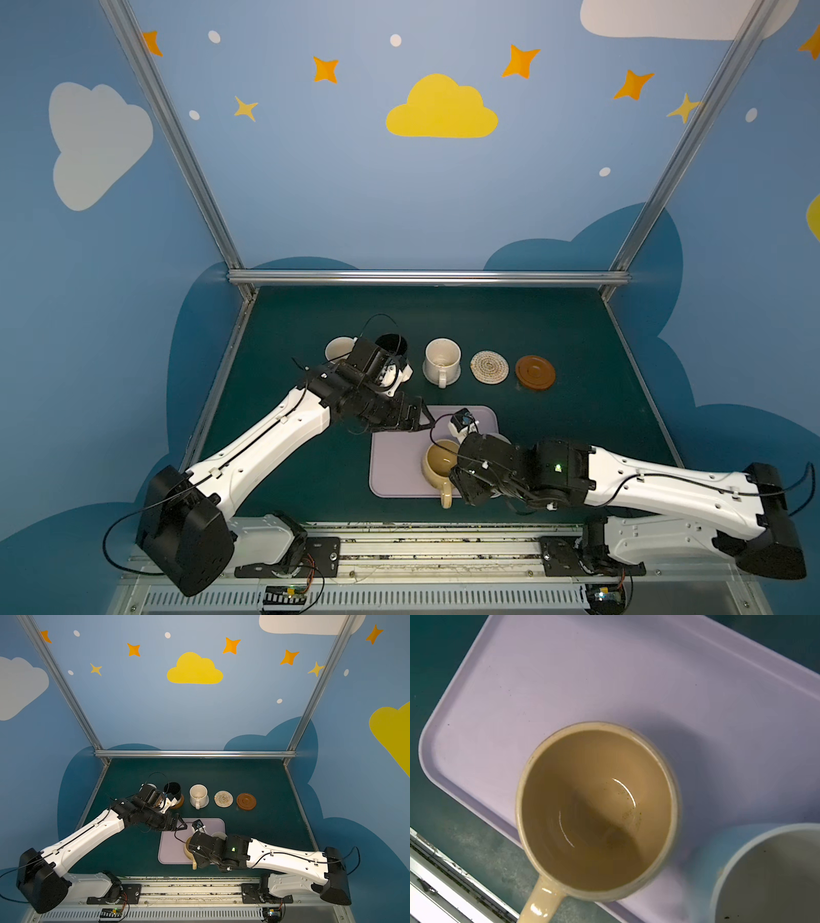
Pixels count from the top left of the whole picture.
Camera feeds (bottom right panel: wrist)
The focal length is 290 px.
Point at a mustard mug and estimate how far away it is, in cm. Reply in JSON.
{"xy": [596, 812], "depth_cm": 22.8}
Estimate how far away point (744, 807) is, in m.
0.22
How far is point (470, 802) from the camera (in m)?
0.25
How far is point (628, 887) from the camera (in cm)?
14.8
